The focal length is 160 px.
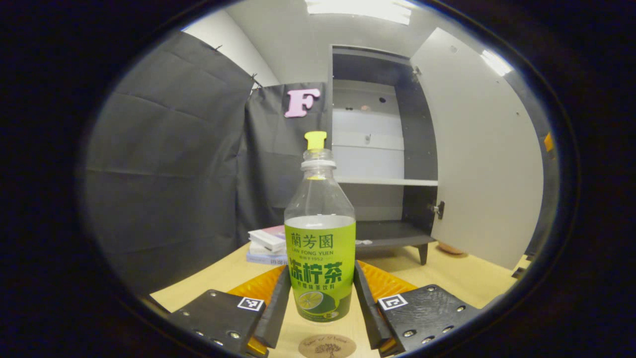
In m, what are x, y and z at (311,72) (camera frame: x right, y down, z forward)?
(-0.110, -2.451, 2.463)

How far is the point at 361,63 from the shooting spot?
52.7 centimetres

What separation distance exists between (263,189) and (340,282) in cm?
102.6

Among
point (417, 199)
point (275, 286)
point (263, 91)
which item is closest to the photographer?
point (275, 286)

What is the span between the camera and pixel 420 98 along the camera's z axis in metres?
0.469

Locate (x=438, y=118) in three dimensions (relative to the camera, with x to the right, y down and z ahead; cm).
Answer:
(40.4, -23.6, 36.9)

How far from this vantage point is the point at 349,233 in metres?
0.115

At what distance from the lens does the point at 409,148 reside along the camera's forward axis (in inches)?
24.83

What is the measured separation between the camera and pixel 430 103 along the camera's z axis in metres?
0.401

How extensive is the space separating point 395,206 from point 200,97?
1324 mm

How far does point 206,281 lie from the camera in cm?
28.7

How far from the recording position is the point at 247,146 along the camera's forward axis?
43.31 inches

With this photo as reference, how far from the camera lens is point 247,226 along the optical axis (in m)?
1.046

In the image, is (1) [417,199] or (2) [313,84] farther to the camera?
(2) [313,84]

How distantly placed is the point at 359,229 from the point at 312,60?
3085 millimetres

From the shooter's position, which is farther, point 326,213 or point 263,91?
point 263,91

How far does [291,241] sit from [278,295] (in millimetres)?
50

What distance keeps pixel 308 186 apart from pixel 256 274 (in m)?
0.474

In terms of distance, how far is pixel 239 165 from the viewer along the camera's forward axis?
3.482 ft

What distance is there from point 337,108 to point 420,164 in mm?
506

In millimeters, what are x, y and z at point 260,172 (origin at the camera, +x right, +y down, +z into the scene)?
(-395, -68, 1063)

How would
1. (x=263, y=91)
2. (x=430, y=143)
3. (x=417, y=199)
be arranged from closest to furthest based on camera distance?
(x=430, y=143) < (x=417, y=199) < (x=263, y=91)

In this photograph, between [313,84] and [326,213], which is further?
[313,84]
